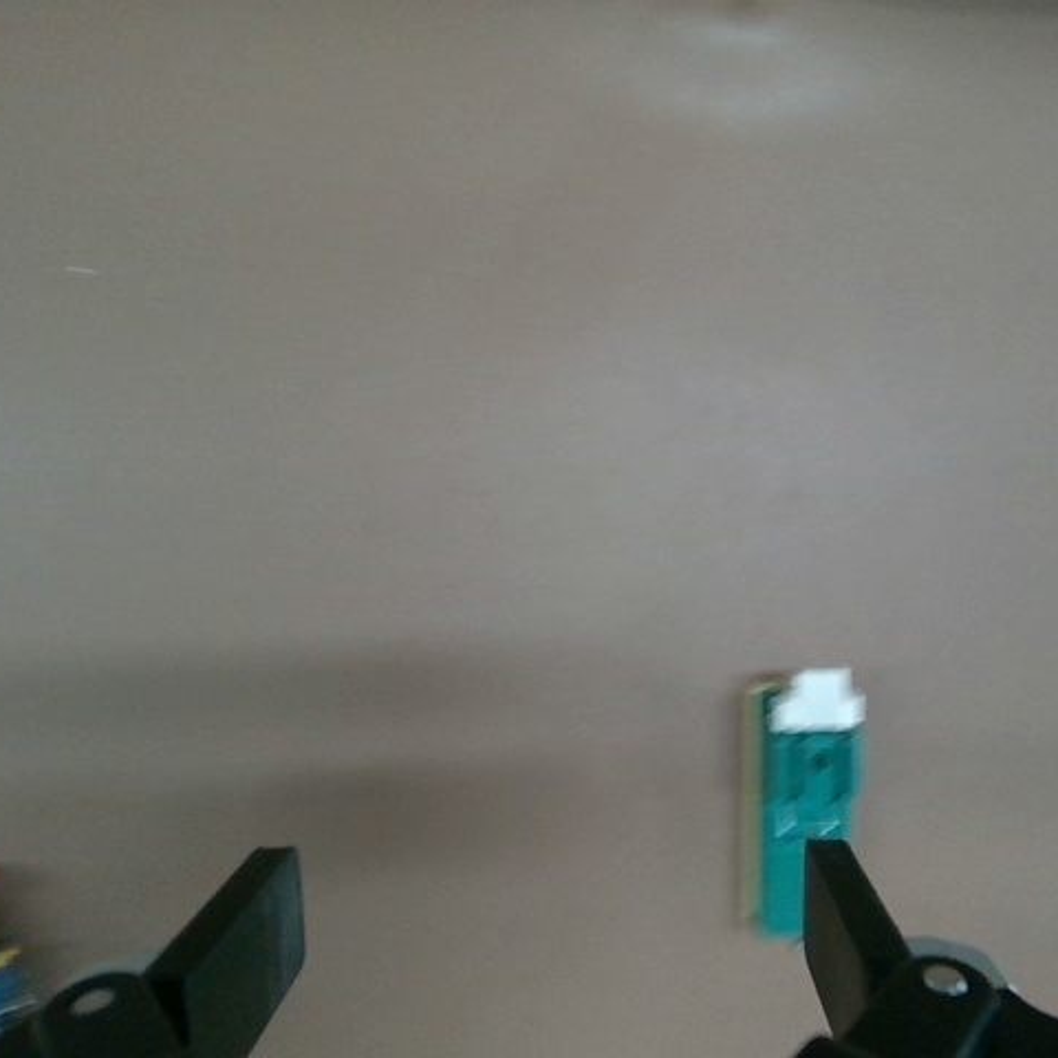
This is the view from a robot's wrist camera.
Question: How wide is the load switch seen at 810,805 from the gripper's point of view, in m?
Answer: Close to 0.057 metres.

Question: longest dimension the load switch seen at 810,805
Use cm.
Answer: I'd put the load switch seen at 810,805 at 13.3 centimetres.

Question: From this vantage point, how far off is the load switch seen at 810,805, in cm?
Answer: Roughly 40.1 centimetres from the viewpoint.

